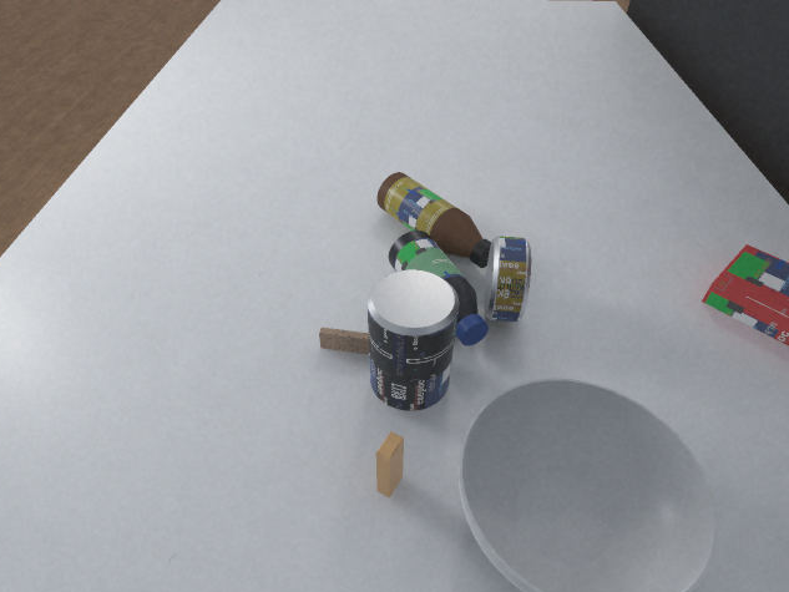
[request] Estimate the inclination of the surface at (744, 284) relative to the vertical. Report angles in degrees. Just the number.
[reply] 90
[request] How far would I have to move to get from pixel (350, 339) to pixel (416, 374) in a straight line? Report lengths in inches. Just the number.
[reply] 3.9
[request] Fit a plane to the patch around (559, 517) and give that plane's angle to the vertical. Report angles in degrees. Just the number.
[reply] 90
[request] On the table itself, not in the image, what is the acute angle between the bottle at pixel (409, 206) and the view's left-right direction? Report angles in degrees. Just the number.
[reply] 51
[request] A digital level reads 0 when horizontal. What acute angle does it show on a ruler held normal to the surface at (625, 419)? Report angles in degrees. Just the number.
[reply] 18
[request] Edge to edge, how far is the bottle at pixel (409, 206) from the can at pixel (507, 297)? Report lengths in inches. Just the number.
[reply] 0.4
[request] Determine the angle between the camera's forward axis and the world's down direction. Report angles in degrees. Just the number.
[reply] 46
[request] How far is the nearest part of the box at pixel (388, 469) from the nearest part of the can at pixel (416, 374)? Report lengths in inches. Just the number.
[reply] 2.2
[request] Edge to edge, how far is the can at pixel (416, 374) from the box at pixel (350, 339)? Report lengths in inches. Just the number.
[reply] 0.3
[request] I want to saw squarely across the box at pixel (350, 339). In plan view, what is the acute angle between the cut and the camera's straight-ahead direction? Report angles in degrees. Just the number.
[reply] 9
